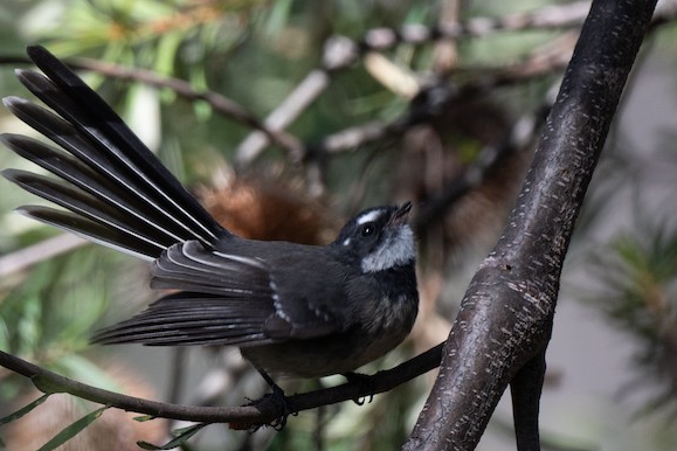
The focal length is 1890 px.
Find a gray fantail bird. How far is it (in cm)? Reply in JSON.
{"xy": [204, 255], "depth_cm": 65.3}
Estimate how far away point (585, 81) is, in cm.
52.1
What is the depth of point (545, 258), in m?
0.505
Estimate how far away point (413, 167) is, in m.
0.842
